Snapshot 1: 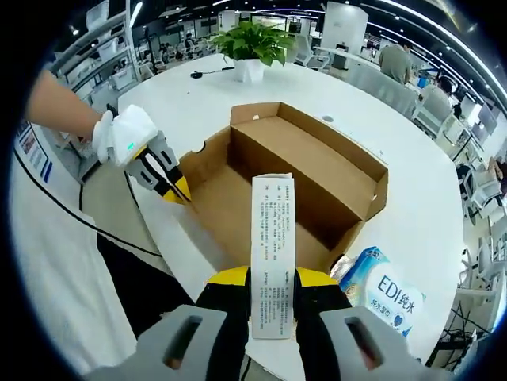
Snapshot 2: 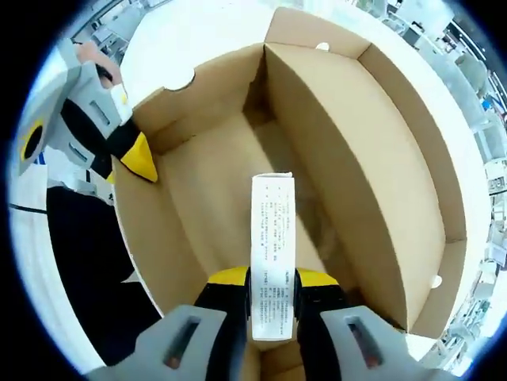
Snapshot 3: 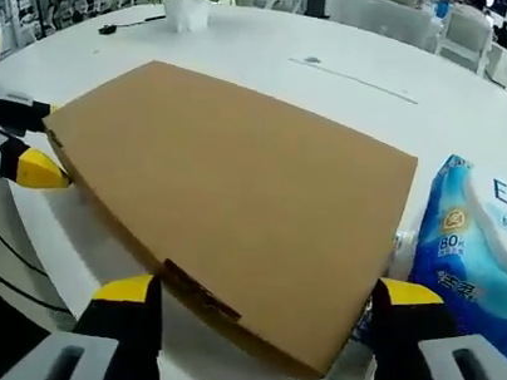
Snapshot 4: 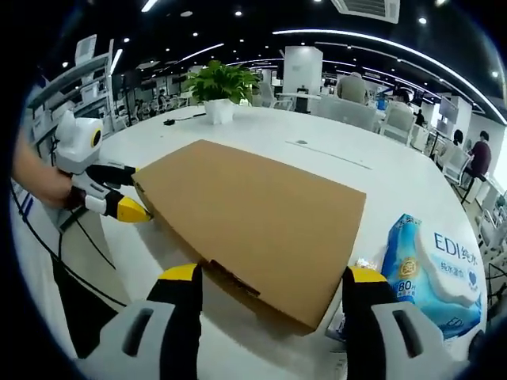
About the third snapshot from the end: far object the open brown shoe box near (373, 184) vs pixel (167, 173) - pixel (167, 173)
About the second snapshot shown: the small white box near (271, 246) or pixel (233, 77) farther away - pixel (233, 77)
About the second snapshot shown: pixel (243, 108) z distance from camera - 0.176 m
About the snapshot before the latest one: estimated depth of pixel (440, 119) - 0.392 m
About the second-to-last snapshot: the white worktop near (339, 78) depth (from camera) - 0.475 m
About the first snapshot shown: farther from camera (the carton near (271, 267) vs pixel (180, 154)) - pixel (180, 154)
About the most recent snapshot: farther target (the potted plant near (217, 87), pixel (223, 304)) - the potted plant near (217, 87)
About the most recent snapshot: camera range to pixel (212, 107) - 0.688 m
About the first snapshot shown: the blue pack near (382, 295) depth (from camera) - 0.123 m
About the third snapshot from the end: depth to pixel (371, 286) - 0.125 m
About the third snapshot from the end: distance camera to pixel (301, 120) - 0.125 m
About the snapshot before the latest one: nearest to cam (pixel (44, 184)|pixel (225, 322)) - pixel (225, 322)
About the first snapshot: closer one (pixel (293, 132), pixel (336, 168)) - pixel (336, 168)
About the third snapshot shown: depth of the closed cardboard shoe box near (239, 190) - 0.136 m
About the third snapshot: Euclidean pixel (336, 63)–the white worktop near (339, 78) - 0.091 m
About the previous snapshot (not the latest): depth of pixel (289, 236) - 0.117 m
